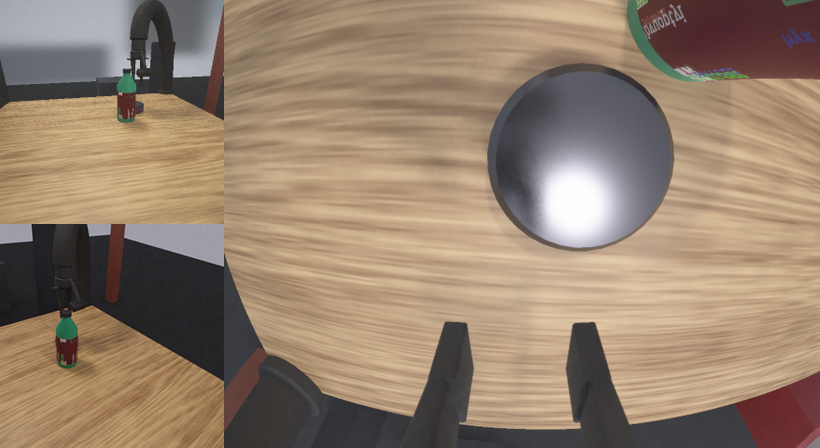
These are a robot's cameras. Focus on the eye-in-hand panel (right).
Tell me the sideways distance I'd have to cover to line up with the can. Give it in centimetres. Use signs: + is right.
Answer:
2.5
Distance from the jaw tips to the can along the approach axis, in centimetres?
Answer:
6.1
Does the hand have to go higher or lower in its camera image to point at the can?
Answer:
up
